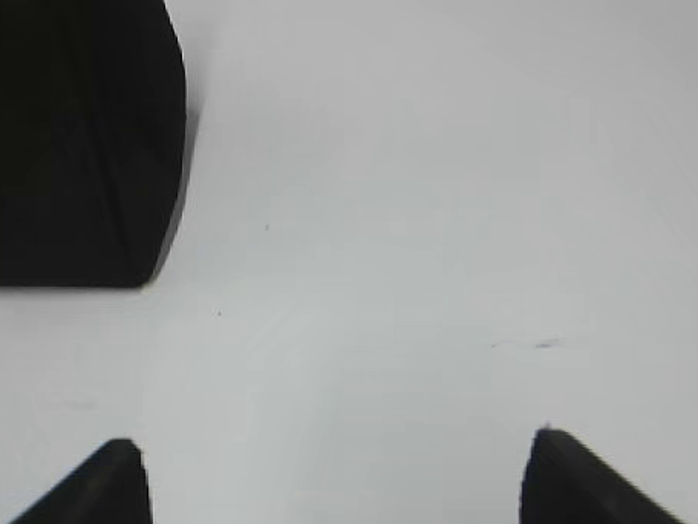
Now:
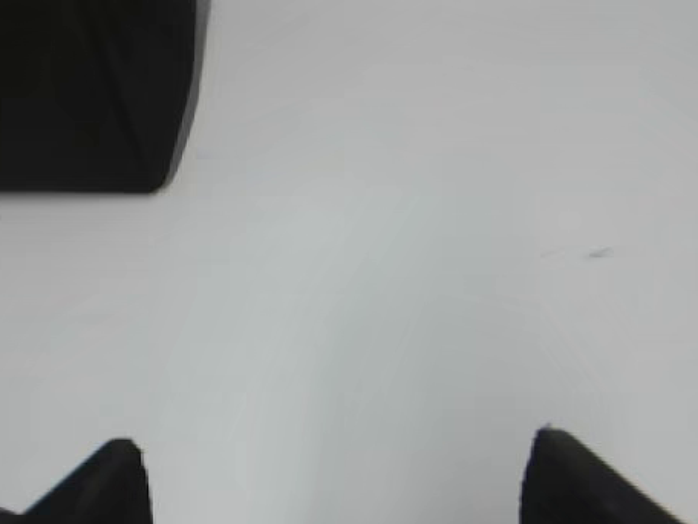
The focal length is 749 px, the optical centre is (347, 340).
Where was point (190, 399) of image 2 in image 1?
[171, 478]
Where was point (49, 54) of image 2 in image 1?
[57, 161]
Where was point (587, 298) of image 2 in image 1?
[547, 384]
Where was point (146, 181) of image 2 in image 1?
[133, 275]
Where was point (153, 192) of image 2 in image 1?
[140, 287]
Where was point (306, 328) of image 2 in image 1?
[285, 411]
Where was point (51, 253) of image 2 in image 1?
[43, 342]
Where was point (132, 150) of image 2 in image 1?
[126, 249]
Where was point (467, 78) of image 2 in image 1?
[433, 193]
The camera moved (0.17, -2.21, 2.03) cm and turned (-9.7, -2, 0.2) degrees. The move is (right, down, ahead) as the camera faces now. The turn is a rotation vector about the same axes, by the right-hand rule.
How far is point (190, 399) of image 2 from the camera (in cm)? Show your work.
In image 1: (171, 478)
Lens distortion: small
Without the rotation = (171, 478) rotated by (9.7, 2, -0.2) degrees = (201, 350)
Disparity in y = 350 − 399 = -49 px
Pixels from centre = 350 − 340 = 10 px
Depth = (focal length × move down − pixels from centre × move ahead) / disparity = (749 × (-2.21) − 10 × 2.03) / (-49) = (-1655.29 − 20.3) / (-49) = -1675.59 / (-49) = 34.2 cm
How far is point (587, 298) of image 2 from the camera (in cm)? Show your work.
In image 1: (547, 384)
Lens distortion: small
Without the rotation = (547, 384) rotated by (9.7, 2, -0.2) degrees = (576, 256)
Disparity in y = 256 − 298 = -42 px
Pixels from centre = 256 − 340 = -84 px
Depth = (focal length × move down − pixels from centre × move ahead) / disparity = (749 × (-2.21) − (-84) × 2.03) / (-42) = (-1655.29 − (-170.52)) / (-42) = -1484.77 / (-42) = 35.4 cm
